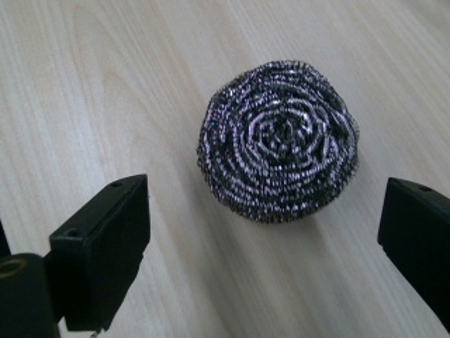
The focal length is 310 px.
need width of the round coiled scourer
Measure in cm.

around 6cm

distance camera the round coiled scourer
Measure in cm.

around 11cm

